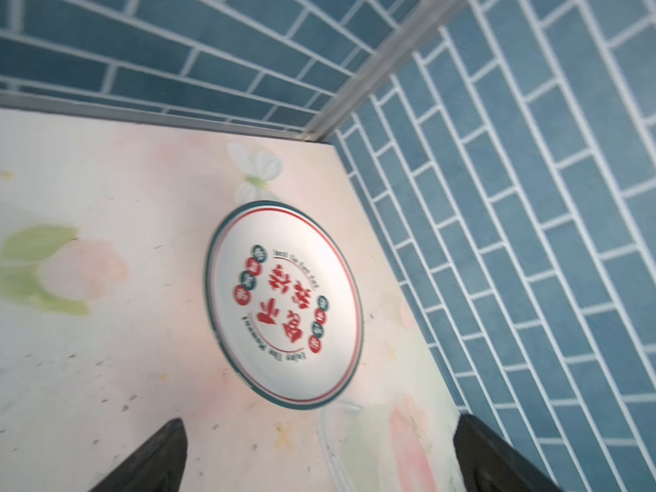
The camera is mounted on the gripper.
the spot at pixel (636, 391) behind the spot at pixel (113, 62) (depth) = 4.8 inches.
direct distance the spot at pixel (325, 224)–the spot at pixel (113, 62) = 10.7 inches.
the spot at pixel (33, 124)-to-spot at pixel (217, 20) depth gap = 3.1 inches.
lens-to-spot at pixel (325, 224) distance = 16.0 inches.
camera-to-spot at pixel (533, 436) distance = 17.9 inches.
depth reading for the spot at pixel (281, 84) = 15.8 inches.
